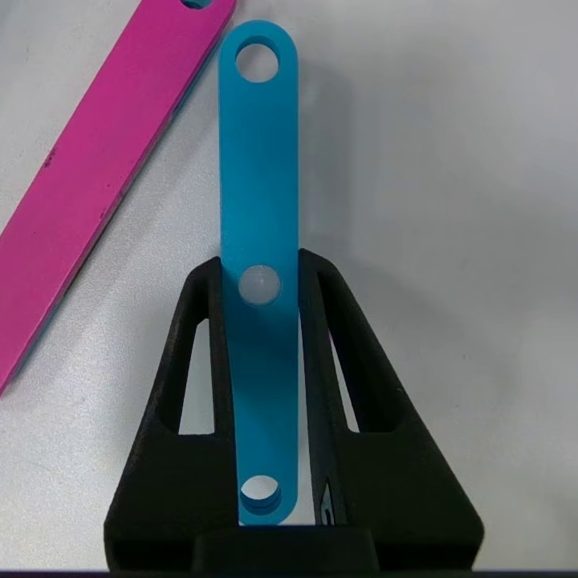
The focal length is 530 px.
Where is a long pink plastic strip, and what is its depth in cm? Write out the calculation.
Position in the image: (152, 65)
Opposite edges: (37, 174), (109, 218)
Size in pixels = sqrt((109 - 37)^2 + (218 - 174)^2) = 84 px
Physical size ≈ 2.0 cm
Distance = focal length * physical size / size in pixels = 530 * 2.0 / 84 = 12.6 cm
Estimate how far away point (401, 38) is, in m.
0.136
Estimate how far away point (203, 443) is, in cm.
8.5
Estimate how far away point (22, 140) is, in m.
0.137
